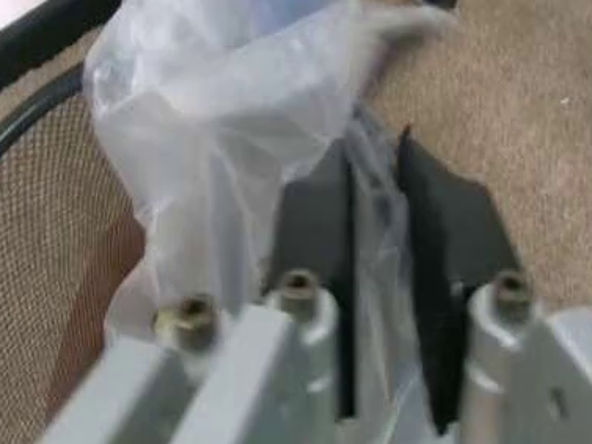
Question: Where along the depth axis is pixel 176,54, counting from the camera? (Unit: mm) Tell me briefly.
Answer: The camera is 202 millimeters from pixel 176,54.

Question: How far off is pixel 553,7 from pixel 54,22? (Unit: mm) Tell me briefly.
Answer: I get 497 millimeters.

Question: Pixel 54,22 — depth? (Unit: mm) Tell me briefly.
Answer: I'd estimate 490 millimeters.

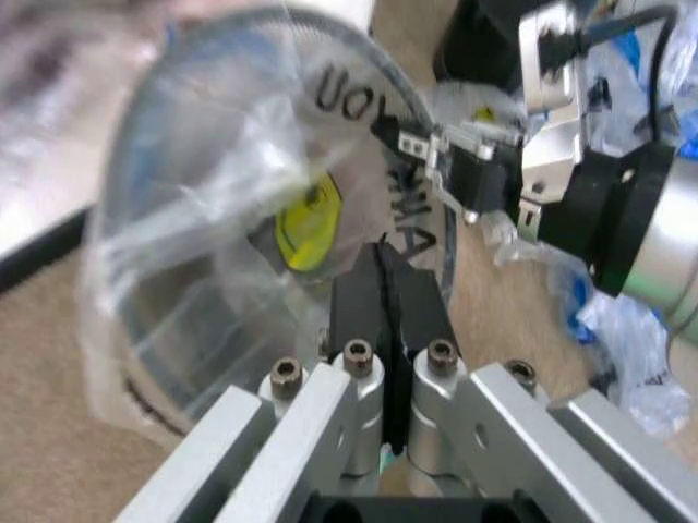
Question: Where along the depth axis is pixel 75,475, counting from the camera? (Unit: mm) Tell me briefly.
Answer: The camera is 450 millimeters from pixel 75,475.

Question: How far off is pixel 440,368 from pixel 557,214? (Unit: mm) Tell me briefly.
Answer: I get 178 millimeters.

Question: Pixel 557,214 — depth? (Unit: mm) Tell me briefly.
Answer: I'd estimate 222 millimeters.

